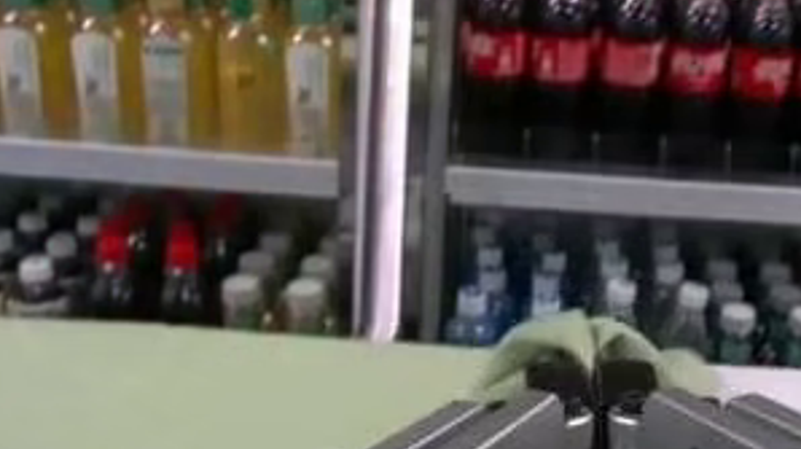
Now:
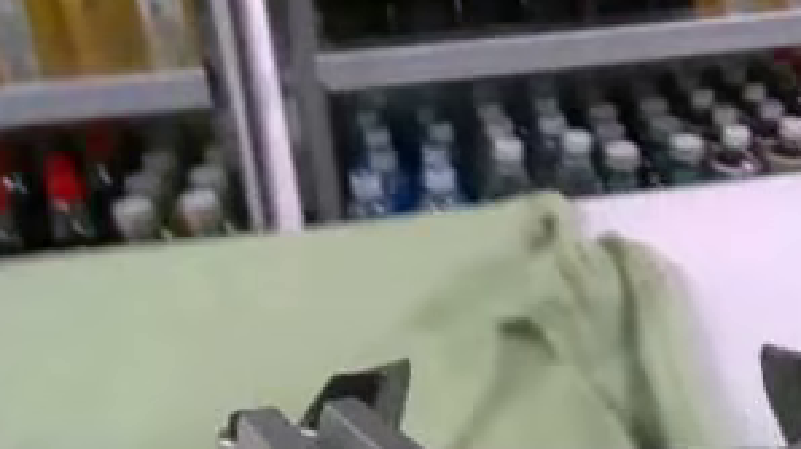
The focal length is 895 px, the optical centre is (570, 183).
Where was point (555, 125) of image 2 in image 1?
[672, 274]
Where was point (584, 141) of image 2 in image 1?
[700, 296]
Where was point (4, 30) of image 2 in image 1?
[162, 96]
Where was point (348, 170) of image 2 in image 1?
[456, 285]
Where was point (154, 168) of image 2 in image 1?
[269, 249]
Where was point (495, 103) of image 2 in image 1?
[615, 242]
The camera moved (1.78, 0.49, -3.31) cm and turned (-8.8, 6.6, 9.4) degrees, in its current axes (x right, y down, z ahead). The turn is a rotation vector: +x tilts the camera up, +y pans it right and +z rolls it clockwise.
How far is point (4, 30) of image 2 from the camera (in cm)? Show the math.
In image 1: (162, 96)
Lens distortion: small
Without the rotation = (162, 96) rotated by (8.8, -6.6, -9.4) degrees = (-2, 28)
Disparity in x = -2 - 4 = -6 px, too small to triangulate
Depth by eye ≈ 87.0 cm
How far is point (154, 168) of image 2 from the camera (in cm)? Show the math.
In image 1: (269, 249)
Lens distortion: small
Without the rotation = (269, 249) rotated by (8.8, -6.6, -9.4) degrees = (155, 171)
Disparity in y = 171 - 168 = 3 px, too small to triangulate
Depth by eye ≈ 105.2 cm
